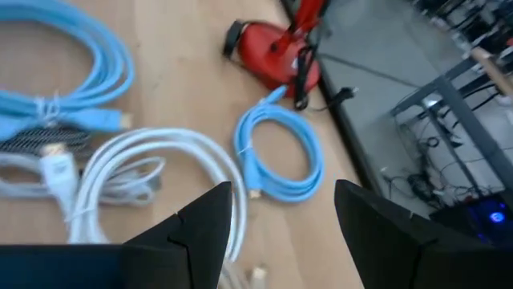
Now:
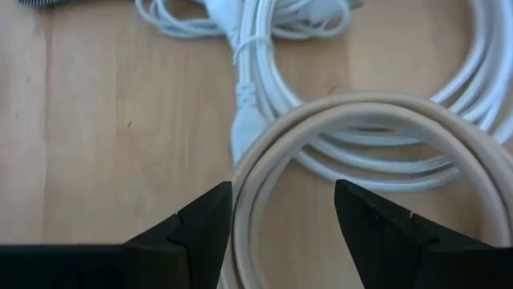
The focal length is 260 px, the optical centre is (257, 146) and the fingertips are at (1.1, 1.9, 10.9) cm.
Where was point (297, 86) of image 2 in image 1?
[114, 237]
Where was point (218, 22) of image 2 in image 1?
[54, 192]
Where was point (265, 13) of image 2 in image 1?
[97, 193]
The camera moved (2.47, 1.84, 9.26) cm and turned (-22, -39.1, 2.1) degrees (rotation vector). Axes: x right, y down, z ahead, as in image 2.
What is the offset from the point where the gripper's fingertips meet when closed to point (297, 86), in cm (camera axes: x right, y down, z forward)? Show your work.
Same point in image 1: (114, 237)
Lens distortion: small
Without the rotation = (114, 237) rotated by (22, 39.1, -2.1) degrees = (309, 128)
Disparity in y = 128 - 86 = 42 px
Pixels from centre = 128 - 146 = -18 px
Depth = (focal length * move down - pixels from centre * move ahead) / disparity = (260 * 1.84 - (-18) * 9.26) / 42 = (478.4 - (-166.68)) / 42 = 645.08 / 42 = 15.4 cm
Right of the camera = (x - centre x) * depth / focal length = (297 - 257) * 15.4 / 260 = 2.4 cm
Down from the camera = (y - centre y) * depth / focal length = (86 - 146) * 15.4 / 260 = -3.6 cm
Offset = (right, down, depth) - fingertips = (2.4, -3.6, 15.4) - (1.1, 1.9, 10.9) = (1.3, -5.5, 4.5) cm
If I closed now, would that point be between the fingertips? no
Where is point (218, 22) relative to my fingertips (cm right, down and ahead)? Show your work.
Same point in image 1: (54, 192)
Lens distortion: small
Without the rotation = (54, 192) rotated by (22, 39.1, -2.1) degrees = (263, 91)
Disparity in y = 91 - 22 = 69 px
Pixels from centre = 91 - 146 = -55 px
Depth = (focal length * move down - pixels from centre * move ahead) / disparity = (260 * 1.84 - (-55) * 9.26) / 69 = (478.4 - (-509.3)) / 69 = 987.7 / 69 = 14.3 cm
Right of the camera = (x - centre x) * depth / focal length = (218 - 257) * 14.3 / 260 = -2.1 cm
Down from the camera = (y - centre y) * depth / focal length = (22 - 146) * 14.3 / 260 = -6.8 cm
Offset = (right, down, depth) - fingertips = (-2.1, -6.8, 14.3) - (1.1, 1.9, 10.9) = (-3.2, -8.7, 3.4) cm
If I closed now, would that point be between the fingertips? no
